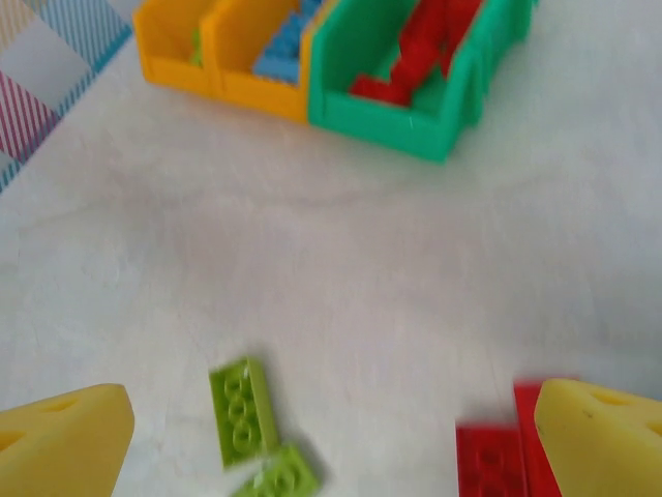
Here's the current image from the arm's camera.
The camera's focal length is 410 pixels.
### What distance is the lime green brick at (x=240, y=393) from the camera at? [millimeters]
Depth: 265 mm.

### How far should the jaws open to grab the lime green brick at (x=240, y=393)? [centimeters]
roughly 3.6 cm

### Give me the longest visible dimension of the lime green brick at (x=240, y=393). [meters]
About 0.060 m, I think.

